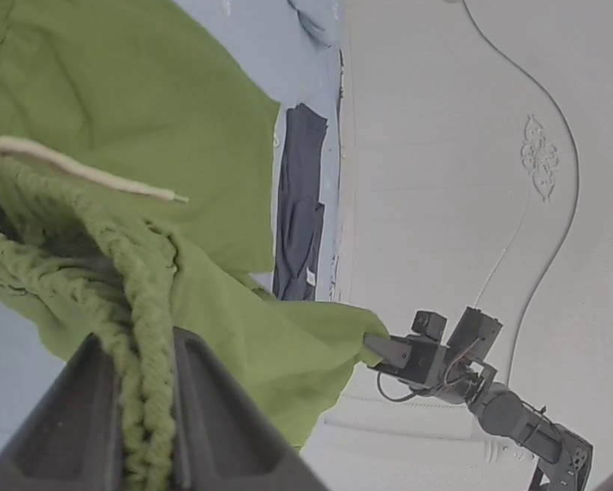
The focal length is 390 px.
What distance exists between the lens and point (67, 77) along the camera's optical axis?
17.7 centimetres

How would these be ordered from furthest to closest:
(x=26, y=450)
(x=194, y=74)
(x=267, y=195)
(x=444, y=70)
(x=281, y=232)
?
(x=444, y=70), (x=281, y=232), (x=267, y=195), (x=194, y=74), (x=26, y=450)

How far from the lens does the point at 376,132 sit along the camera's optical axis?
116.4cm

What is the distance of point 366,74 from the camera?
120.9 cm

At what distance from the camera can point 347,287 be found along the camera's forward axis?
1.095 metres

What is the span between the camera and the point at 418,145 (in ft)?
3.686

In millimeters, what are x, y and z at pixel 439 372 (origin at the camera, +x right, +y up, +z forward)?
(165, -156, 502)

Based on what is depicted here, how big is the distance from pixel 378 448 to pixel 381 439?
22 millimetres

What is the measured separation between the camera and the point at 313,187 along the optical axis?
0.802 meters

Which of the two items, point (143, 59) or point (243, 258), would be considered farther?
point (243, 258)

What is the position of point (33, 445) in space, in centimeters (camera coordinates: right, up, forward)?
(-3.9, -3.6, 5.2)

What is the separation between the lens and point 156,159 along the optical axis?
0.282 m

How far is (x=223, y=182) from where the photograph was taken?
40.1 cm

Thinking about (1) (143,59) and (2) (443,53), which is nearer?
(1) (143,59)

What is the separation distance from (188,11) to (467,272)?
0.914 meters

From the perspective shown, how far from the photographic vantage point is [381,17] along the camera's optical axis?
4.051ft

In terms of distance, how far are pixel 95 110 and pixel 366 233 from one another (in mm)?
959

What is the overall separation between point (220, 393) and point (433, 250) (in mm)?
1042

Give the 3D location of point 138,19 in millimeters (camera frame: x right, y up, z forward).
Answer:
(-111, 160, 226)

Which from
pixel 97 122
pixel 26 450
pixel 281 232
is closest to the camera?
pixel 26 450

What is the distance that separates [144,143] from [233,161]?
0.162 metres

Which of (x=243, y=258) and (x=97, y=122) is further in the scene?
(x=243, y=258)

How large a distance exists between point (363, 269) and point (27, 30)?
3.315 ft
